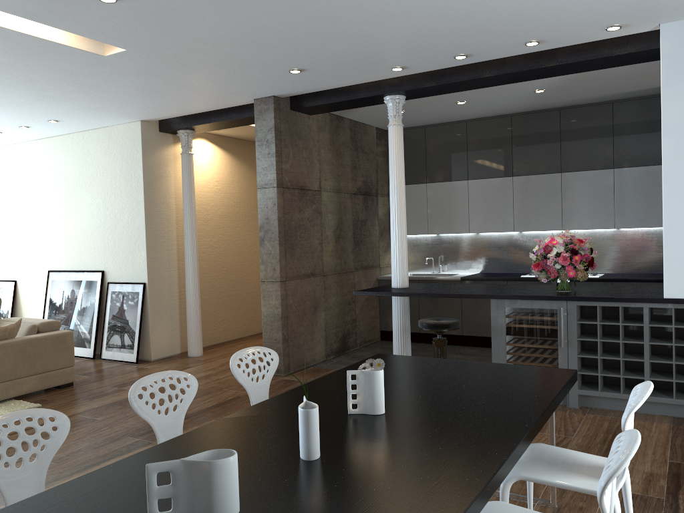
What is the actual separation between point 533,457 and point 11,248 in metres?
8.52

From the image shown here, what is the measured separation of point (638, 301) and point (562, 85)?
272cm

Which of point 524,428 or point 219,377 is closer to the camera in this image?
point 524,428

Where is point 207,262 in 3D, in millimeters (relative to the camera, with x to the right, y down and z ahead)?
(-1883, 79, 8288)

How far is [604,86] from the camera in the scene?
20.8ft

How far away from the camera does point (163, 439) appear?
2880 mm

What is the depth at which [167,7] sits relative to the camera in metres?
3.81

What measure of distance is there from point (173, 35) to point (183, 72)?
0.99 metres

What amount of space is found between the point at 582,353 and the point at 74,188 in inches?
262

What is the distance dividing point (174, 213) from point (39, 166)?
7.54 ft

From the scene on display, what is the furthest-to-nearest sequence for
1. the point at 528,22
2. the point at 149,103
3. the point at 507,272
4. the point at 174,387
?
the point at 507,272
the point at 149,103
the point at 174,387
the point at 528,22

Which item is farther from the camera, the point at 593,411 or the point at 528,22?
the point at 593,411

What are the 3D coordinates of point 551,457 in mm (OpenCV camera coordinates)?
(959, 919, 2712)

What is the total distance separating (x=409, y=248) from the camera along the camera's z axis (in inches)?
349

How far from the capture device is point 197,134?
814 cm

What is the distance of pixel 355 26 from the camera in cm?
427

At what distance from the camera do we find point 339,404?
2.67 metres

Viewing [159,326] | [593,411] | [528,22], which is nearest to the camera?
[528,22]

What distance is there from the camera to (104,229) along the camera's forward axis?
25.4ft

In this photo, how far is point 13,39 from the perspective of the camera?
14.2 ft

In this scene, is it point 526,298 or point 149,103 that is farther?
point 149,103

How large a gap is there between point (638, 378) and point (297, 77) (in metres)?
3.93

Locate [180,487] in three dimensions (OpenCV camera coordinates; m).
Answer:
(-0.44, 0.63, 1.60)
